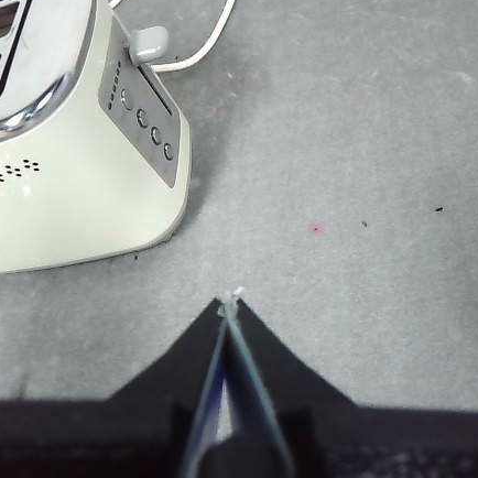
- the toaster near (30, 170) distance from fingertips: 227 mm
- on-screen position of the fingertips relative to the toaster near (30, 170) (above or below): below
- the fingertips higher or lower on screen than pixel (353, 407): higher
